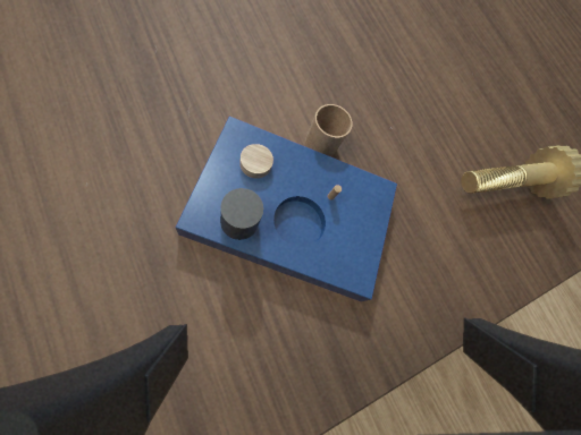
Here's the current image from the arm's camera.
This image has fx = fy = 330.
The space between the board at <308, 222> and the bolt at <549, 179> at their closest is 0.065 m.
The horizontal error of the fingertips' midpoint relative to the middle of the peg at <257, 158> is 0.124 m.
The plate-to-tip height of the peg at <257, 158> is 0.009 m.
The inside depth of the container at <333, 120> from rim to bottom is 0.035 m.
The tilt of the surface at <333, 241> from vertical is 90°.
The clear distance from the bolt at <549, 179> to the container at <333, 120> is 0.110 m.
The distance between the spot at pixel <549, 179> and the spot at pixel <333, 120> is 0.203 m.
